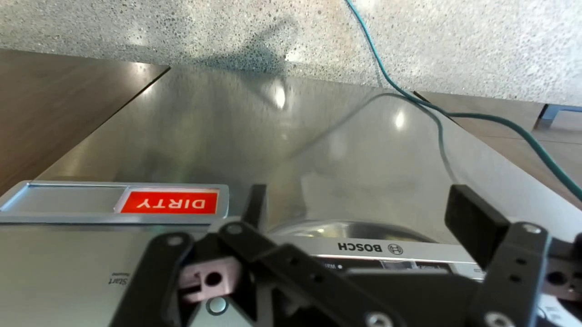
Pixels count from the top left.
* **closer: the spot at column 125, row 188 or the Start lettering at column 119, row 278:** The Start lettering at column 119, row 278.
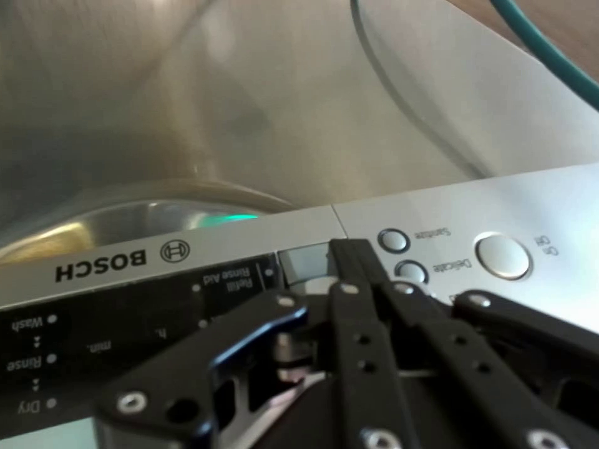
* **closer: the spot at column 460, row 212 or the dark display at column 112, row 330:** The dark display at column 112, row 330.
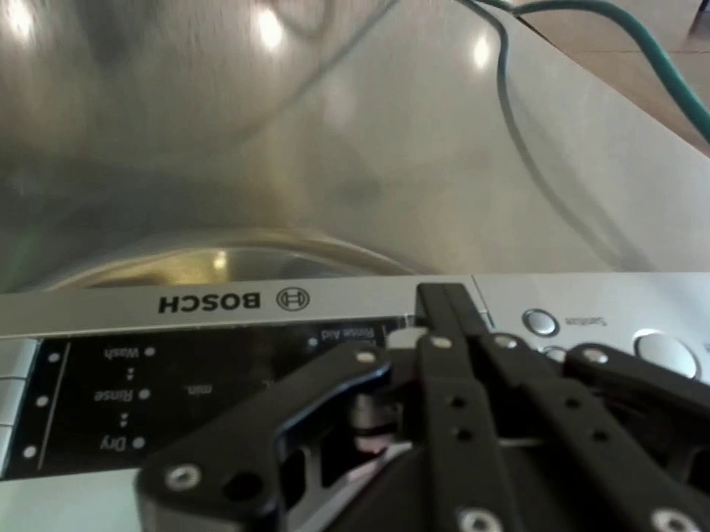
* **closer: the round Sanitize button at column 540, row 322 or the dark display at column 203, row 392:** The dark display.
